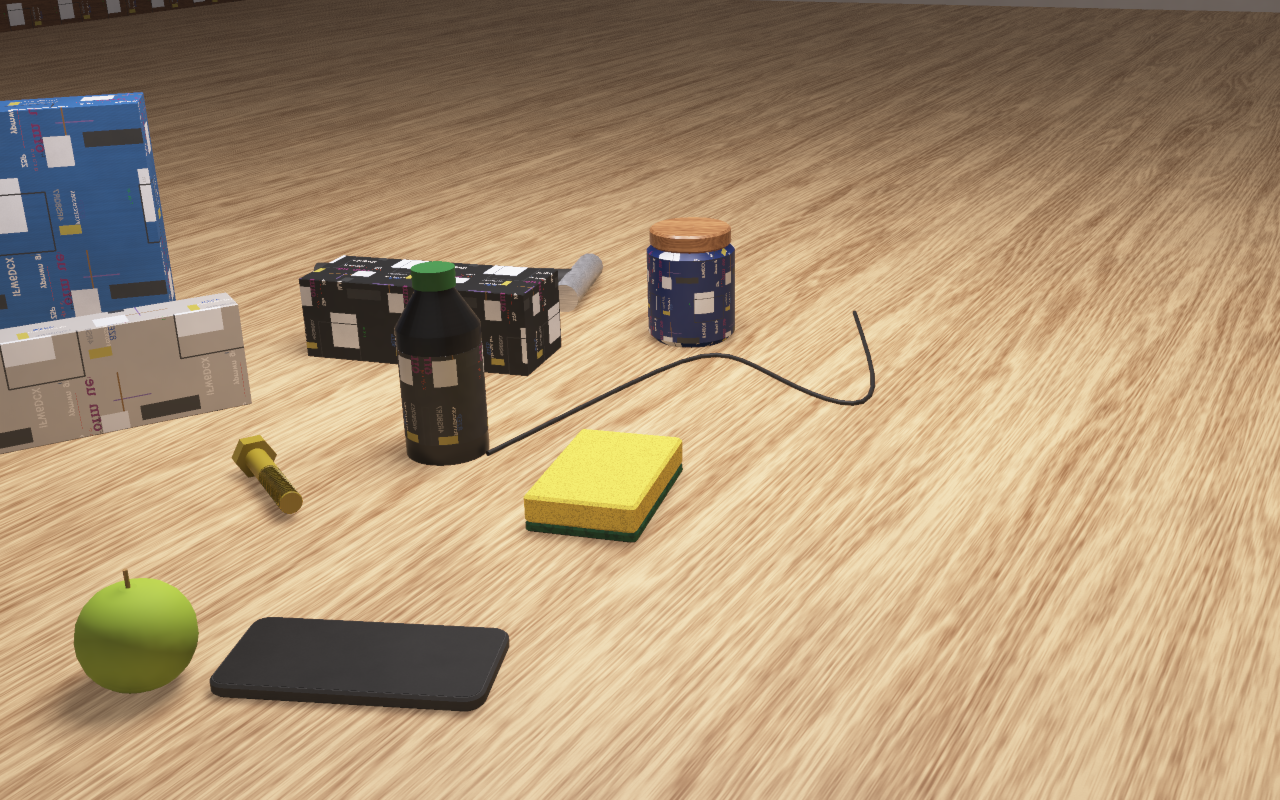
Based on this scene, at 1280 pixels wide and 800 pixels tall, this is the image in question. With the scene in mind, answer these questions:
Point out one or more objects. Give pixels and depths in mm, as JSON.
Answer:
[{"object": "box", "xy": [381, 288], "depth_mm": 1141}, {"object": "phone", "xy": [363, 663], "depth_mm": 712}]

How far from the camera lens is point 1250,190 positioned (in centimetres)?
165.9

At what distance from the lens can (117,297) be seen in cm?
121.4

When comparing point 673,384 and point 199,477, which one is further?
point 673,384

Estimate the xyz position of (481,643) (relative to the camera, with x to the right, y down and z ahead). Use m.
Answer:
(-0.083, 0.128, 0.727)

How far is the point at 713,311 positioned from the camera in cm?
116.9

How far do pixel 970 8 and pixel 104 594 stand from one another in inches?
133.30

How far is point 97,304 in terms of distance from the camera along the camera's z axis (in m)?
1.21

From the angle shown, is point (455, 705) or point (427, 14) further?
point (427, 14)

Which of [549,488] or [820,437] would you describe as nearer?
[549,488]

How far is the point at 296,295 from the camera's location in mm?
1362

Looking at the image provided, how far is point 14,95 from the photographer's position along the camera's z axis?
2.68 m

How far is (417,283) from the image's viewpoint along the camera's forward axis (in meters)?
0.94

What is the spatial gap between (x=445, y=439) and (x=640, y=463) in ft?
0.49

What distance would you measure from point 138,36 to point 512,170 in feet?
7.08

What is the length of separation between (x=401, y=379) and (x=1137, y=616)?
50.0 cm

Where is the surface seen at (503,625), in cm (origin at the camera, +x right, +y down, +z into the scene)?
(-7.5, 12.4, 75.9)

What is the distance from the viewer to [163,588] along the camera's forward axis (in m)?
0.70
